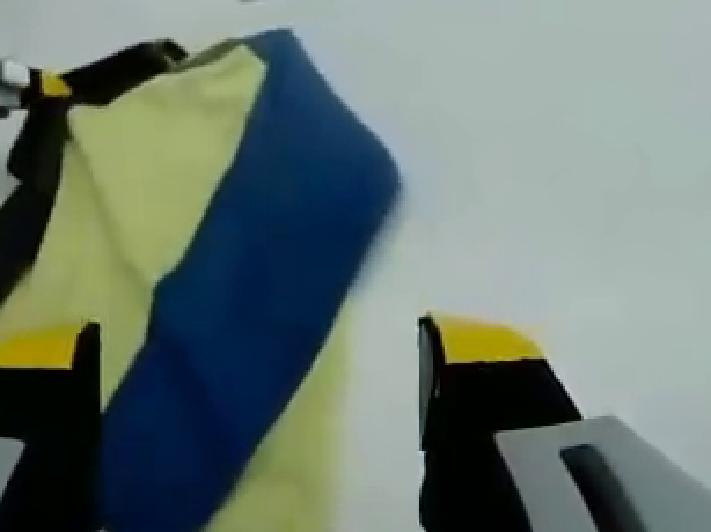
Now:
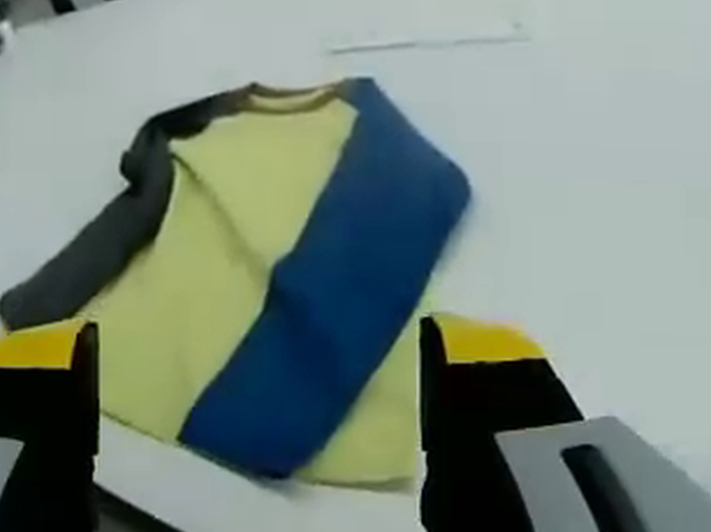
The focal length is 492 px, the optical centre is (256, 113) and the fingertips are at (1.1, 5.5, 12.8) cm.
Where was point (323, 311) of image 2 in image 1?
[216, 344]
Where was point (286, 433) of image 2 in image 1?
[169, 503]
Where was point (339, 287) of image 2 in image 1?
[236, 312]
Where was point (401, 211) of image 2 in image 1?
[314, 205]
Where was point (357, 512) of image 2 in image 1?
out of view
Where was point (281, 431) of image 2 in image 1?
[164, 500]
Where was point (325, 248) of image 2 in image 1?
[221, 259]
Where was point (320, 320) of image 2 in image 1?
[212, 356]
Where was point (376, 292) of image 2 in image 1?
[280, 317]
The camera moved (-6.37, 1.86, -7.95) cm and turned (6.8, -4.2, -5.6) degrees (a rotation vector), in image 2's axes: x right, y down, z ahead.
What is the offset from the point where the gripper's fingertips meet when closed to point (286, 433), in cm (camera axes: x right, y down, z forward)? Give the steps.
Match in image 1: (169, 503)
Lens distortion: too large to triangulate
Depth by eye ~ 23.3 cm
Right of the camera ~ 1.6 cm
Down from the camera ~ 18.0 cm
From the fingertips = (right, down, depth) - fingertips = (1.6, 18.0, 23.3) - (1.1, 5.5, 12.8) = (0.5, 12.5, 10.5) cm
Between the fingers? no
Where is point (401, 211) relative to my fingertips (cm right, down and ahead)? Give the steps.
Match in image 1: (314, 205)
Lens distortion: small
With the camera's turn undone = (314, 205) rotated by (-6.8, 4.2, 5.6) degrees = (341, 276)
Shift in y = 276 - 211 = 65 px
Pixels from centre = 276 - 113 = 163 px
Depth = (focal length * move down - pixels from centre * move ahead) / shift = (492 * 1.86 - 163 * (-7.95)) / 65 = (915.12 - (-1295.85)) / 65 = 2210.97 / 65 = 34.0 cm
Right of the camera ~ 10.4 cm
Down from the camera ~ 7.2 cm
From the fingertips = (right, down, depth) - fingertips = (10.4, 7.2, 34.0) - (1.1, 5.5, 12.8) = (9.3, 1.7, 21.2) cm
Between the fingers? no
